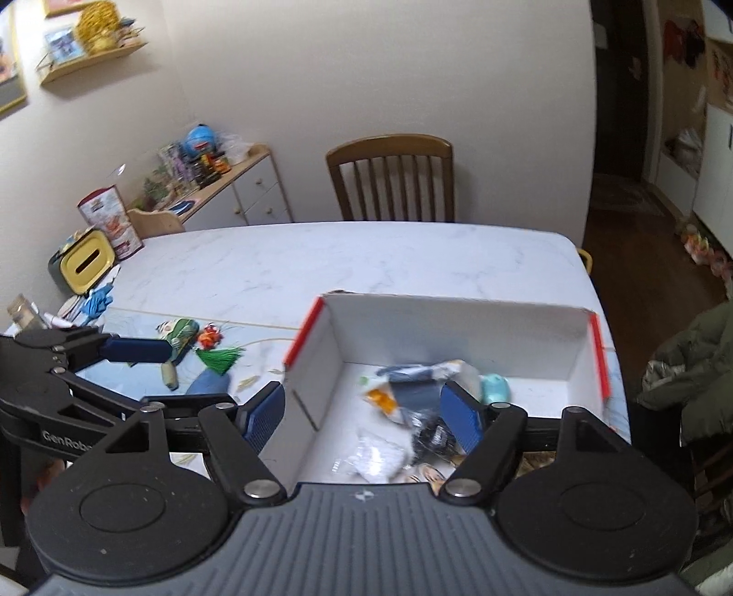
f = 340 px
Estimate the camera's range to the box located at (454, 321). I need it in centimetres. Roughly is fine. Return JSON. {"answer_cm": 33}
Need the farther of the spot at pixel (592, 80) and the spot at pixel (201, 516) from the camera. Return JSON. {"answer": "spot at pixel (592, 80)"}
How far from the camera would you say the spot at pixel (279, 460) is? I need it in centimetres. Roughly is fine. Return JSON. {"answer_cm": 29}
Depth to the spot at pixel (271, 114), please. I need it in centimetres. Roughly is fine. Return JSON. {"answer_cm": 119}
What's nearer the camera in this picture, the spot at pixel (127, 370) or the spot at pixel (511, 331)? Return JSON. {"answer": "spot at pixel (511, 331)"}
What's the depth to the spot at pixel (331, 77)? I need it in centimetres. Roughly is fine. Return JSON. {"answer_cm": 105}
